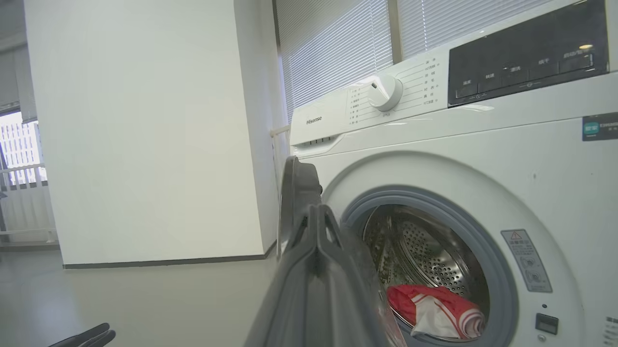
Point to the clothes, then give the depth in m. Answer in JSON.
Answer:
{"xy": [429, 309], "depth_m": 0.464}

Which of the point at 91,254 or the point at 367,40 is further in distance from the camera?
the point at 91,254

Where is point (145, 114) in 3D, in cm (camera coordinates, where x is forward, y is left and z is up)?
(142.7, 100.8, 35.4)

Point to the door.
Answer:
(295,188)

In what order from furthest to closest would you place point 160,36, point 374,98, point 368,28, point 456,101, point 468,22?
point 160,36 → point 368,28 → point 468,22 → point 374,98 → point 456,101

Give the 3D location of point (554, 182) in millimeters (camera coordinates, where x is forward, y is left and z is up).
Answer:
(228, -252, -11)

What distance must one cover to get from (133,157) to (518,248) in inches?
72.88

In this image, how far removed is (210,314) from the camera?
1.05 metres

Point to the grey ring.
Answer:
[425, 195]

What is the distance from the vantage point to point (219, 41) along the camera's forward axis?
132.6 cm

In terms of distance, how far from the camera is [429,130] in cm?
32.7

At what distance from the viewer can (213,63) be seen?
53.03 inches

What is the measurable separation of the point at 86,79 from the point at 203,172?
95.3 cm

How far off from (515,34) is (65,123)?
2.22m

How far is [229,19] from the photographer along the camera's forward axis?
1.30 meters

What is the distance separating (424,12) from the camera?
972 mm

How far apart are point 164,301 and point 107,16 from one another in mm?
1695

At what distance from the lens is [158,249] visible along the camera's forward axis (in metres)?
1.60

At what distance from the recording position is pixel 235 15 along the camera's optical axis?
51.15 inches

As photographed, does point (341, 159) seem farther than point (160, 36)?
No
